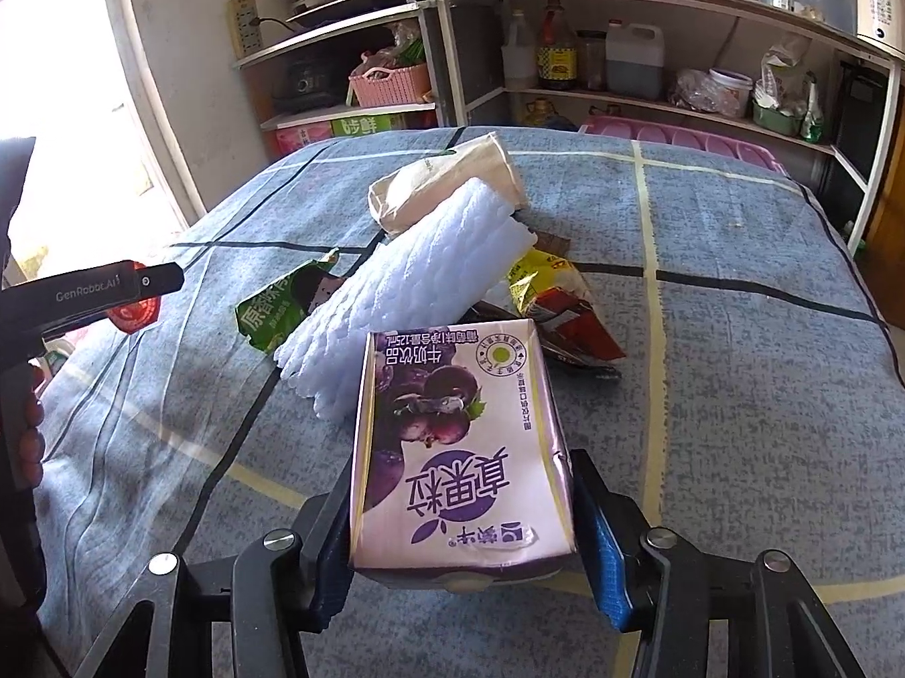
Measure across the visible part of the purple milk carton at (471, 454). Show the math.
Actual span ~ 5.2 cm
Edges: (350, 461), (566, 450)
Apparent span = sqrt((566 - 350)**2 + (461 - 450)**2) = 216 px
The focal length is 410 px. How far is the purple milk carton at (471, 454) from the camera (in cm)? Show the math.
Depth = focal length * actual span / apparent span = 410 * 5.2 / 216 = 9.9 cm
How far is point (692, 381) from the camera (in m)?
0.150
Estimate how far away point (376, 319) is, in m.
0.136
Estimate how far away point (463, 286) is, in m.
0.137
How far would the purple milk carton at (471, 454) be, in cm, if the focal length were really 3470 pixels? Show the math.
Depth = focal length * actual span / apparent span = 3470 * 5.2 / 216 = 83.5 cm
